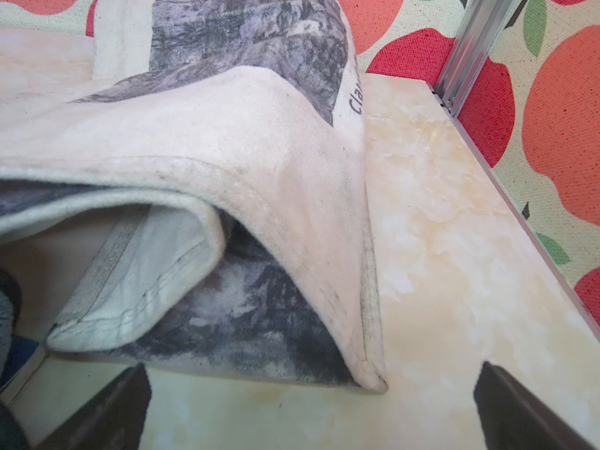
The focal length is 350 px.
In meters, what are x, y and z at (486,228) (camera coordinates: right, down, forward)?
(0.151, 0.002, 0.277)

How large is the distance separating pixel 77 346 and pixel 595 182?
406 millimetres

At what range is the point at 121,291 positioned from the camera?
0.570 feet

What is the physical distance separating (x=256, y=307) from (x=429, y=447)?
102 mm

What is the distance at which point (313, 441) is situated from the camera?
16.3 cm

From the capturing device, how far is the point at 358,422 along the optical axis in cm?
17.0

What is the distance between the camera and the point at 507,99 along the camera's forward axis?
397 mm

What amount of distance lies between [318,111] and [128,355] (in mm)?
151

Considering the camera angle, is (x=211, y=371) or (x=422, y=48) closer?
(x=211, y=371)

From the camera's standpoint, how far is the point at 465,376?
193 mm

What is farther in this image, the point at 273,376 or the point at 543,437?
the point at 273,376

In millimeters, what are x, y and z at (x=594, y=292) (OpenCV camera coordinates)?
(259, 54, 303)

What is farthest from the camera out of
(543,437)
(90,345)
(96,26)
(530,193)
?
(530,193)

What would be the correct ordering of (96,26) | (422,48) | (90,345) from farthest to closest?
(422,48), (96,26), (90,345)

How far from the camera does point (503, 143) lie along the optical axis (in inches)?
15.86

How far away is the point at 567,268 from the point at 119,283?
37.7 cm

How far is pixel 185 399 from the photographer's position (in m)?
0.164

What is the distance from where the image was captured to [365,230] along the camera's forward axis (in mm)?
245

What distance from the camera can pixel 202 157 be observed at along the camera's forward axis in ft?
0.399

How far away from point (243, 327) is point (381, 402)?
0.077 m

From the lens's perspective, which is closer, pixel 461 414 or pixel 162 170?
pixel 162 170

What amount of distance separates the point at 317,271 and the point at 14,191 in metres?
0.116

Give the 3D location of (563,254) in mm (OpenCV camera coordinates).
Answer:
(255, 26, 332)
